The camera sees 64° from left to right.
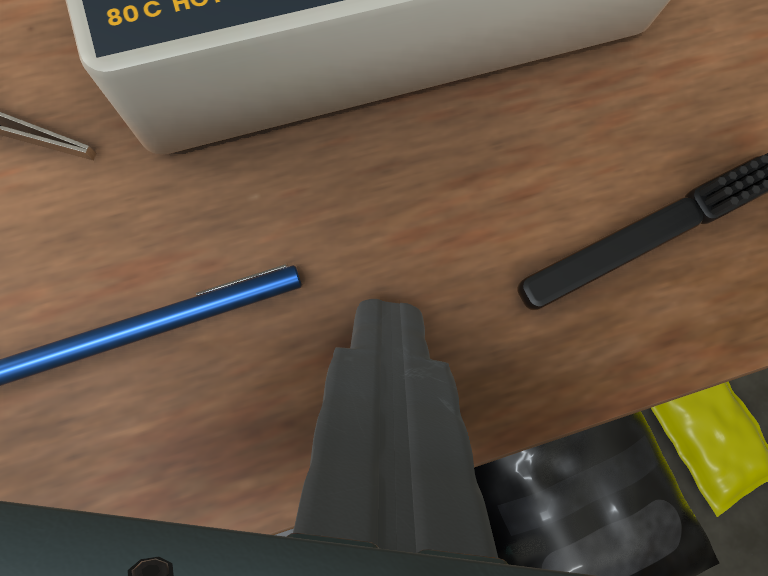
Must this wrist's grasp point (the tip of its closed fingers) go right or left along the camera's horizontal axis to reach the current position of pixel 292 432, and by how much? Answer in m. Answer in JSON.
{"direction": "left", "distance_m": 0.031}

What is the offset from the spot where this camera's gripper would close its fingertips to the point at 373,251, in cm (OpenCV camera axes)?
(-0.4, -2.9, 1.2)

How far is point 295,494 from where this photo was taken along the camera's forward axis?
0.202 meters

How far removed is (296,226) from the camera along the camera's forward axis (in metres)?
0.220

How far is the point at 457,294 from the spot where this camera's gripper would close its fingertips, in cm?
3.1

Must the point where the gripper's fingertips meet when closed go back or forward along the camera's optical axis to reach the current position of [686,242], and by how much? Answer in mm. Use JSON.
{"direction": "forward", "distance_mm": 21}

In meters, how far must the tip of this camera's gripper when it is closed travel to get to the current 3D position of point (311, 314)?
0.028

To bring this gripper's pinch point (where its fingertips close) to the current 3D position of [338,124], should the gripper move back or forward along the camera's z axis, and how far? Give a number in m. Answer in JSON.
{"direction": "forward", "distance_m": 0.021}

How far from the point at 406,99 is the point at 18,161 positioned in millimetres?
142

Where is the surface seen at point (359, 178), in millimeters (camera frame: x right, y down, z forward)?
(-9, -40, 225)

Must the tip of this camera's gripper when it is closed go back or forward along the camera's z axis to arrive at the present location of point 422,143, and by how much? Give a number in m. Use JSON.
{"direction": "forward", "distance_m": 0.022}

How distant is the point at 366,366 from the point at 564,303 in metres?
0.101

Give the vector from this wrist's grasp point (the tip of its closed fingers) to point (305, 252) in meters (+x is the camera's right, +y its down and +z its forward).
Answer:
(-0.029, -0.028, 0.011)

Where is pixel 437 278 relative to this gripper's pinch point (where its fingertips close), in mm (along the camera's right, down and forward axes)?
(19, -19, 12)

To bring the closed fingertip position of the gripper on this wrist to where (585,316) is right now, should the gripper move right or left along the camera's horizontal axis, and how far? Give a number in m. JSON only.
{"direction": "right", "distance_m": 0.072}

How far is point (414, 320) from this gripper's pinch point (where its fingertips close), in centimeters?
2.2

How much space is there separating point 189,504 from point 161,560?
14.2 cm

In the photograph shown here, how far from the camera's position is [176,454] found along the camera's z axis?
202 millimetres

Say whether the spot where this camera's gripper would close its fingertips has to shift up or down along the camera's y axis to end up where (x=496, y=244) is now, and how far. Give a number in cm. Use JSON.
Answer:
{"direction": "up", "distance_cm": 3.2}

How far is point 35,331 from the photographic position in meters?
0.206
